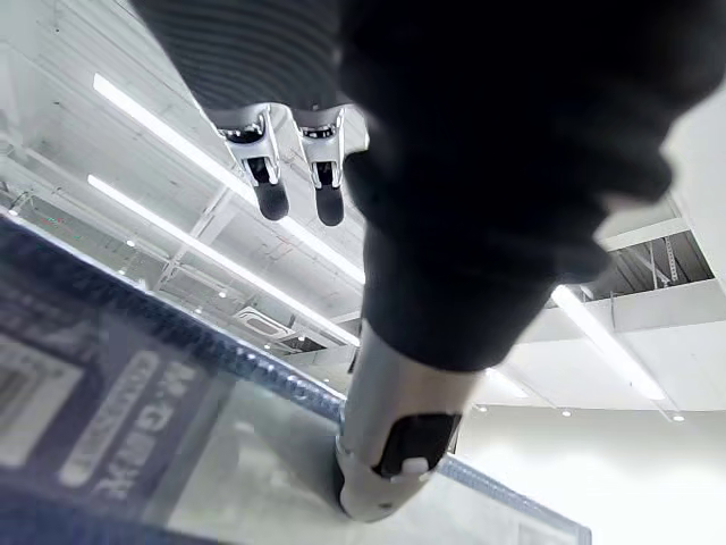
Along the viewing direction, how far away is the point at 53,520?
Answer: 3.2in
What depth does the camera see the point at 393,437 at?
Answer: 3.0in
Give me the range from the camera to the point at 307,43.
Answer: 2.4in
Tell me how far into the scene the point at 211,421 sits, measured from the camera.
Answer: 4.3in
how far is it the point at 211,421 to the point at 119,471
Answer: 1.0in
If I'm looking through this camera, how far away is the point at 55,330?
Answer: 3.6in
